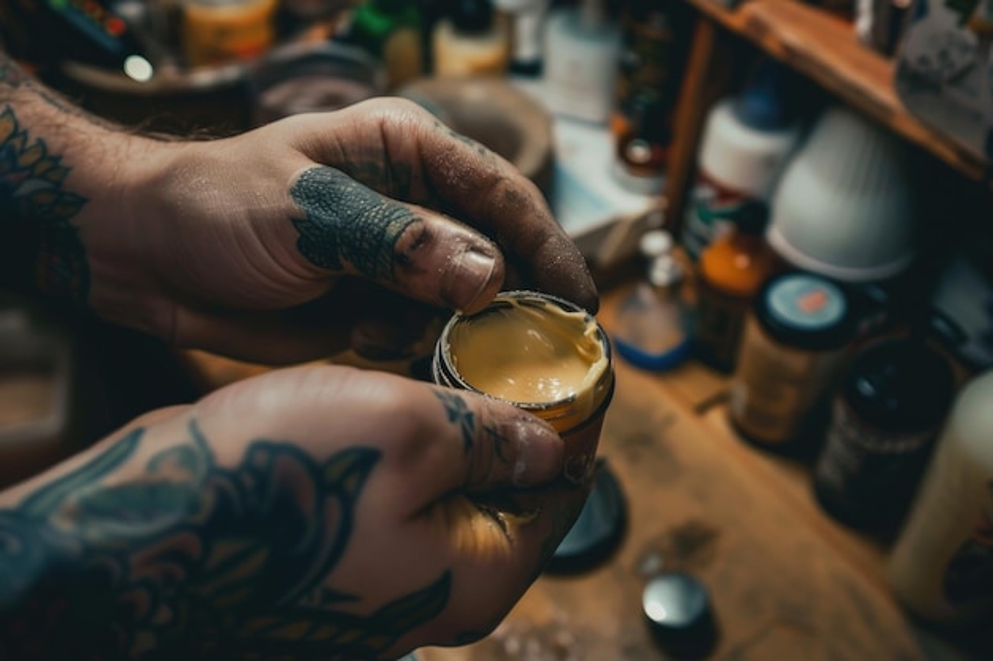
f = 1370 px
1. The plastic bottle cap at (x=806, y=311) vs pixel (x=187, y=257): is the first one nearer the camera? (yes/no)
No.
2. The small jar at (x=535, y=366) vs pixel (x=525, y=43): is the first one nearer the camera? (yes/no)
Yes.
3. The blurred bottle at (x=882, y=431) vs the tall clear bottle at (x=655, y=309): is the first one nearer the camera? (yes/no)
Yes.
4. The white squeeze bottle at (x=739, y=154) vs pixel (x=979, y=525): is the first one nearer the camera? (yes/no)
No.
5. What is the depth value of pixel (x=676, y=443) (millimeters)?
Approximately 657 millimeters.
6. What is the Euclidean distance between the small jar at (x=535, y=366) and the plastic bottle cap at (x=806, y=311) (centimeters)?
Approximately 17.0 centimeters.
